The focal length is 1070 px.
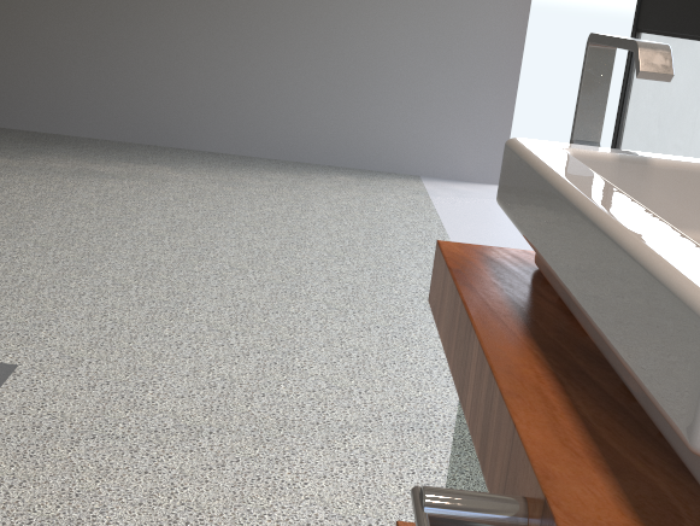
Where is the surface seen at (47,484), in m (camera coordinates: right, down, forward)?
(-0.60, 0.44, 2.10)

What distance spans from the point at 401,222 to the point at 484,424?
402 cm

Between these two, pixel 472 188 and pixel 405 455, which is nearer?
pixel 405 455

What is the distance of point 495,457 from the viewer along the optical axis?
0.86 m

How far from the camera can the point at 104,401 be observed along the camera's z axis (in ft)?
8.28

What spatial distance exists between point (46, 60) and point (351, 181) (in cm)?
191

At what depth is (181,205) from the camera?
4.71 metres

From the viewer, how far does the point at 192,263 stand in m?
3.80

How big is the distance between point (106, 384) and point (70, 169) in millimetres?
2795

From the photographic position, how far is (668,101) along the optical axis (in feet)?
13.7

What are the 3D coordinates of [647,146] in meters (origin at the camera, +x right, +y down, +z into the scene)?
(1.18, -0.46, 4.28)

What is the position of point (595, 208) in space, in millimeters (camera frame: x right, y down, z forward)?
(204, -46, 895)

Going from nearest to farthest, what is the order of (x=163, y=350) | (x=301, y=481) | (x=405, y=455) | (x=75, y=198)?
(x=301, y=481) → (x=405, y=455) → (x=163, y=350) → (x=75, y=198)

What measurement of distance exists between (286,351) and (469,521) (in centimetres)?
231

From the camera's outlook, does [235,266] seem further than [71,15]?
No

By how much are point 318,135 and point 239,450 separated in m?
4.03

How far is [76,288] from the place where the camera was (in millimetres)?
3345

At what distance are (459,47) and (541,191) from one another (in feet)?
17.0

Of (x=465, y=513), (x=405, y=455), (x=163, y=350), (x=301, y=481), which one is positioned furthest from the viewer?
(x=163, y=350)

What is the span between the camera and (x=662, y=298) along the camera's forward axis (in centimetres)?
69

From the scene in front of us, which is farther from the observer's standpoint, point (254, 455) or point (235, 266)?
point (235, 266)

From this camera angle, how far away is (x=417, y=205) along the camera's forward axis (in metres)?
5.38

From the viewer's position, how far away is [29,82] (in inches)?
240
